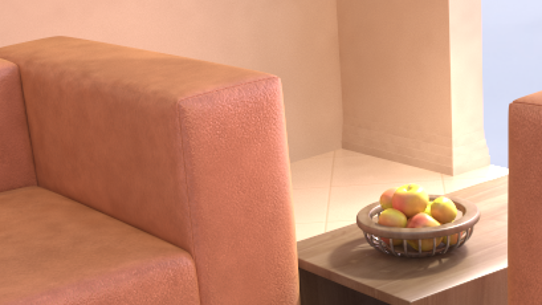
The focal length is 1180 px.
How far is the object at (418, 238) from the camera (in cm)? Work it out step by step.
Edges: (357, 225), (478, 220)
Actual size ≈ 23.9 cm
Size in pixels = √((478 - 357)² + (225 - 220)²) = 121 px
Distance = focal length × actual size / size in pixels = 1180 × 23.9 / 121 = 233.1 cm
